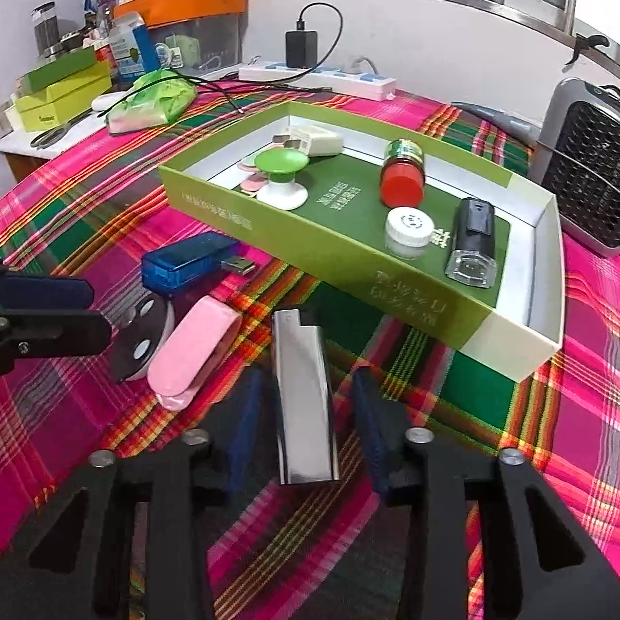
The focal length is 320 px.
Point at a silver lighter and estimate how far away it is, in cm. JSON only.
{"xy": [305, 405], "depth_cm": 11.2}
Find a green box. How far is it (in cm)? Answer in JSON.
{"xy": [407, 281], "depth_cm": 12.5}
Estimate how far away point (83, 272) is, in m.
0.166
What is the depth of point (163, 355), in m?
0.109
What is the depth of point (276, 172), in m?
0.173
